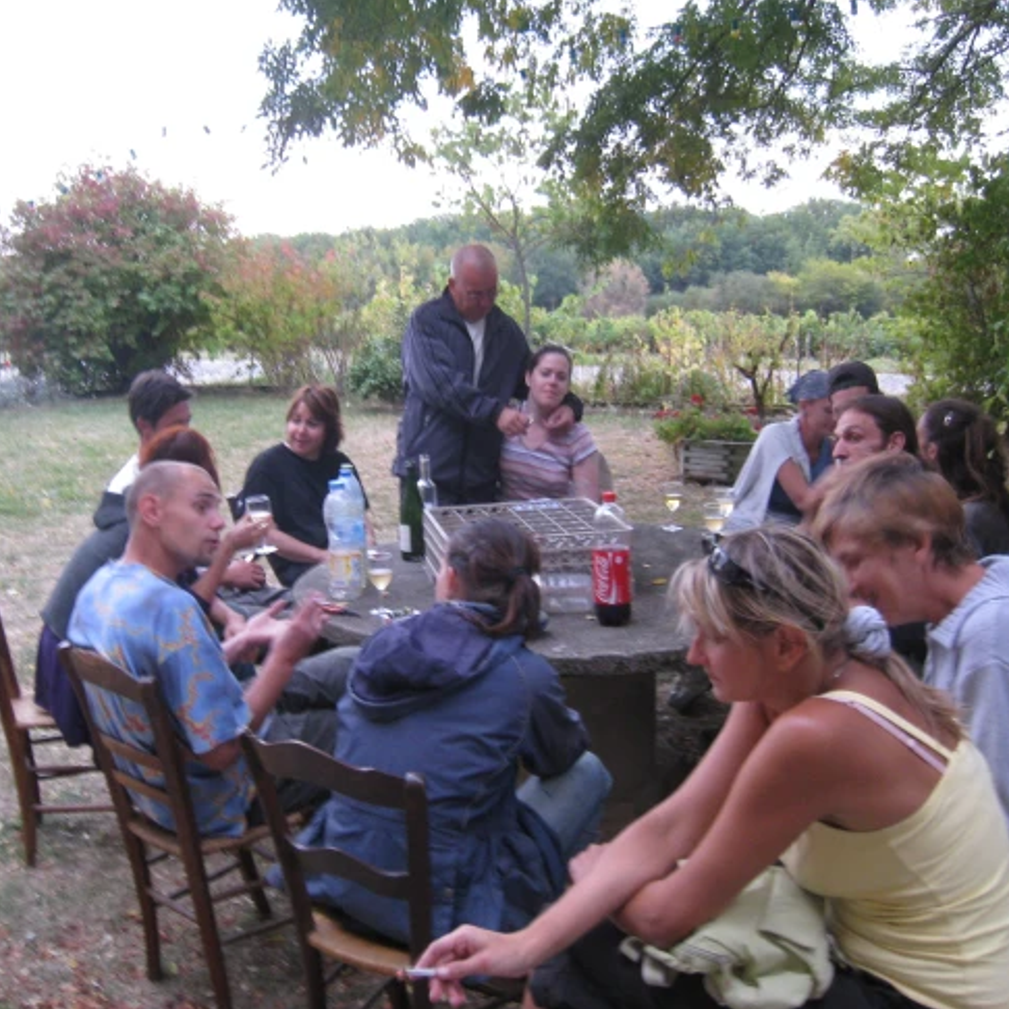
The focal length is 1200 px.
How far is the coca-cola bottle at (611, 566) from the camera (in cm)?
325.4
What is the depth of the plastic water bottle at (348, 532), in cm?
380.3
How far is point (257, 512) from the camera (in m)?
4.074
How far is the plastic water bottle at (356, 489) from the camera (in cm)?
439.8
